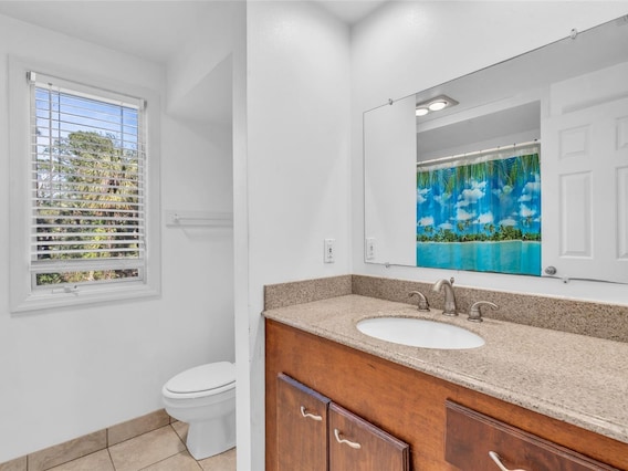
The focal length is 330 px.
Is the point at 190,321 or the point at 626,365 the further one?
the point at 190,321

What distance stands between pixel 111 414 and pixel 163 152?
167 cm

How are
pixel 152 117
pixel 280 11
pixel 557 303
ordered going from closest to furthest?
pixel 557 303 → pixel 280 11 → pixel 152 117

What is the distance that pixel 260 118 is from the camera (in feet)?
4.63

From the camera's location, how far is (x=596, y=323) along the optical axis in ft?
3.28

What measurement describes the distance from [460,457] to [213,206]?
7.04 ft

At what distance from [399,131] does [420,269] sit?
0.67m

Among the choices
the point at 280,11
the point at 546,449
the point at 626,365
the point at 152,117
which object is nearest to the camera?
the point at 546,449

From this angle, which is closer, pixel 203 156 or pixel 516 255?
pixel 516 255

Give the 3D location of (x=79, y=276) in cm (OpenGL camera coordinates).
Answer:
(-140, -25, -197)

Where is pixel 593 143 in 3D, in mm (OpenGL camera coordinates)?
(887, 293, -1025)

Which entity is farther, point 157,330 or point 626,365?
point 157,330

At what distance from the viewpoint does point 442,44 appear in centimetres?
139

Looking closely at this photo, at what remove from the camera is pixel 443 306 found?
53.1 inches

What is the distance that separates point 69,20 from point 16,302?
151 cm

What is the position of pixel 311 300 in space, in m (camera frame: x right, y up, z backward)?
(-0.01, -0.31, -1.55)

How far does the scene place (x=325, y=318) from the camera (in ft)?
4.06

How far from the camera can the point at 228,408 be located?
73.6 inches

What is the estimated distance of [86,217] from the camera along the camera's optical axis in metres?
1.95

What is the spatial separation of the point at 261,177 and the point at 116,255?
4.15 ft

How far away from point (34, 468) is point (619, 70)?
10.1ft

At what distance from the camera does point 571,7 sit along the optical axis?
107 centimetres

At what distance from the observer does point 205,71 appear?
1.74m
